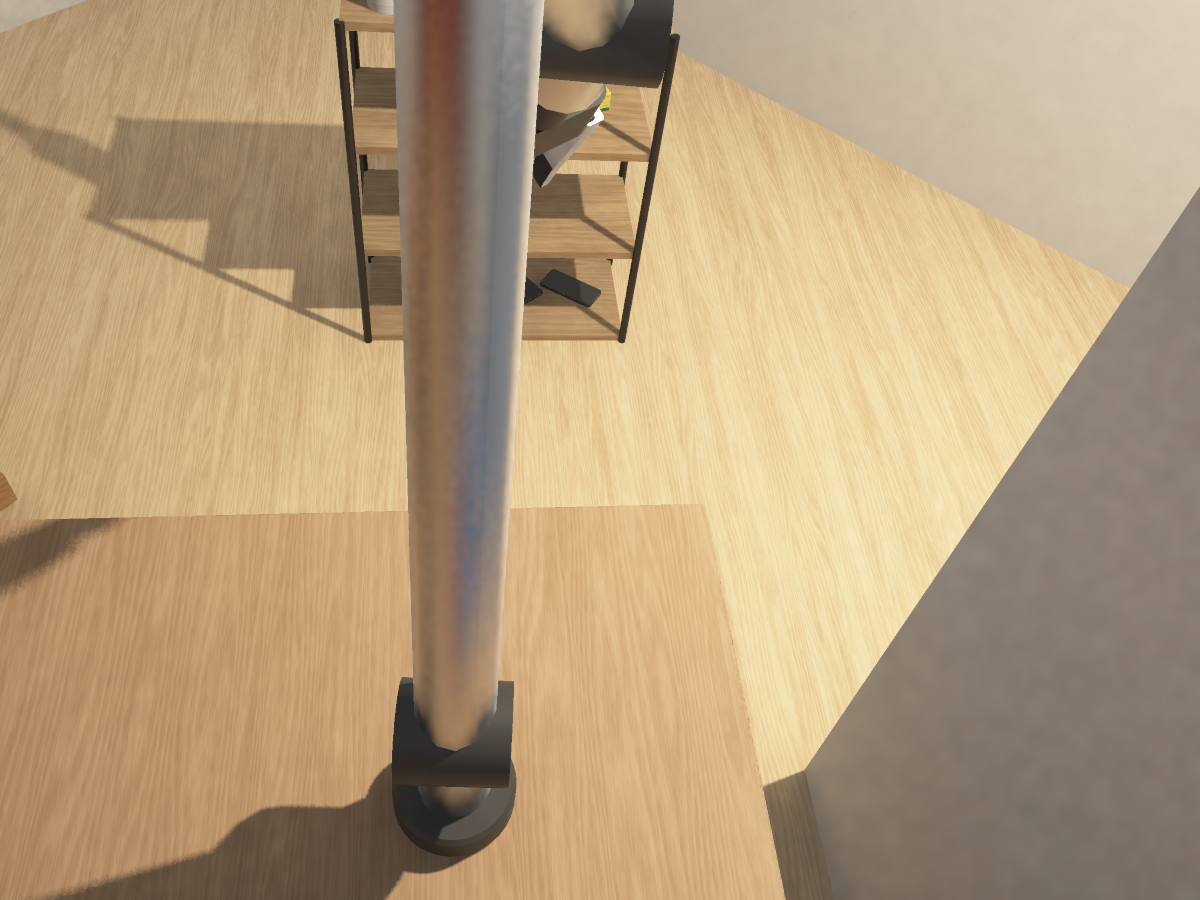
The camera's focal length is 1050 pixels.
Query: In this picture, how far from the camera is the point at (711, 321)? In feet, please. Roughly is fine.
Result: Roughly 9 feet
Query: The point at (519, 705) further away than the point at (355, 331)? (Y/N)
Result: N
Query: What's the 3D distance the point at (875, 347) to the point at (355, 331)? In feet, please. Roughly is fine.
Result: Roughly 4 feet
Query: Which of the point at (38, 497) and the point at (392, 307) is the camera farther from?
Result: The point at (392, 307)
